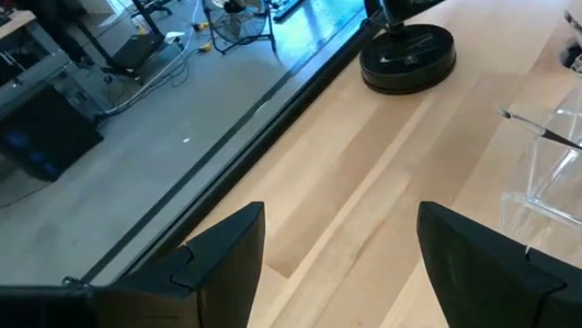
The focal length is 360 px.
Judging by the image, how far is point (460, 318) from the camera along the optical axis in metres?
0.08

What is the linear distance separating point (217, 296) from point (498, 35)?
543 mm

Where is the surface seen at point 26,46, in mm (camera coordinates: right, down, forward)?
(-1944, -865, 2626)

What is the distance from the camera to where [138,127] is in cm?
266.1

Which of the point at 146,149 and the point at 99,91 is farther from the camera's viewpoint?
the point at 99,91

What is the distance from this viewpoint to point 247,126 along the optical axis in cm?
217.6

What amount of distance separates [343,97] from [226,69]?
2465 millimetres

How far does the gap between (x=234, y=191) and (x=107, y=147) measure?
2.52 meters

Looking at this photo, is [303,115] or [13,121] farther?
[13,121]

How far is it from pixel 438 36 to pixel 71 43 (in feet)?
11.06

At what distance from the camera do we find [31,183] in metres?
2.63

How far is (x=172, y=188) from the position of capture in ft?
6.64

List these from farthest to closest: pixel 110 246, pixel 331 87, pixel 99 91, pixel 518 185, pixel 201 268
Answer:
pixel 99 91 → pixel 110 246 → pixel 331 87 → pixel 518 185 → pixel 201 268

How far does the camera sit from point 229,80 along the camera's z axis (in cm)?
266.4

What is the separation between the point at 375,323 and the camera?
287 mm

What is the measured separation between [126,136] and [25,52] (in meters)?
0.97

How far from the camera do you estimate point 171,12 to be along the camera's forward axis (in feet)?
12.88

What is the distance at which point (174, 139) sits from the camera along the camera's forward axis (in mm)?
2367

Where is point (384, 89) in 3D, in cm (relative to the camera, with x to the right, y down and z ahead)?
(12.6, -10.0, 47.3)

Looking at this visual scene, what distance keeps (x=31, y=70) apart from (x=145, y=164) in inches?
47.48

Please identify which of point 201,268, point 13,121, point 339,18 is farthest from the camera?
point 339,18

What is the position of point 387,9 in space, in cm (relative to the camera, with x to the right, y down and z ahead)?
(8.5, -13.6, 30.6)

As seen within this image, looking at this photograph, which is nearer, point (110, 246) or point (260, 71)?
point (110, 246)
